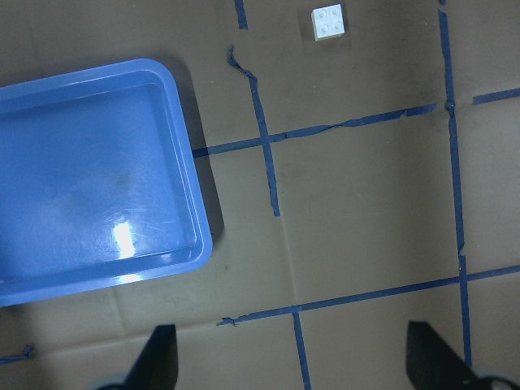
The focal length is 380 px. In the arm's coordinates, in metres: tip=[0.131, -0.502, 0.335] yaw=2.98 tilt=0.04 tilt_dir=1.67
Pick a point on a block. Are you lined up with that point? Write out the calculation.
Block: at (327, 18)
Spot straight below the gripper: (268, 200)
Error right in the image ≈ 0.070 m
Error up in the image ≈ 0.214 m
Image right, in the arm's axes = (cos(yaw), sin(yaw)) = (cos(2.98), sin(2.98)) = (-0.987, 0.161)
Image up, in the arm's axes = (-sin(yaw), cos(yaw)) = (-0.161, -0.987)
Move = error right × image right + error up × image up = 0.070 × (-0.987, 0.161) + 0.214 × (-0.161, -0.987) = (-0.104, -0.200) m
Target = tip + move = (0.131, -0.502) + (-0.104, -0.200) = (0.027, -0.702) m
Distance to move = √((-0.104)² + (-0.200)²) = 0.225 m
Lined up (within 0.02 m)? 0.225 ≥ 0.02, so no
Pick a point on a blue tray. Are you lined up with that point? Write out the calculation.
Blue tray: at (101, 206)
Spot straight below the gripper: (268, 200)
Error right in the image ≈ -0.219 m
Error up in the image ≈ -0.003 m
Image right, in the arm's axes = (cos(yaw), sin(yaw)) = (cos(2.98), sin(2.98)) = (-0.987, 0.161)
Image up, in the arm's axes = (-sin(yaw), cos(yaw)) = (-0.161, -0.987)
Move = error right × image right + error up × image up = -0.219 × (-0.987, 0.161) + (-0.003) × (-0.161, -0.987) = (0.217, -0.032) m
Target = tip + move = (0.131, -0.502) + (0.217, -0.032) = (0.348, -0.534) m
Distance to move = √(0.217² + (-0.032)²) = 0.219 m
Lined up (within 0.02 m)? 0.219 ≥ 0.02, so no
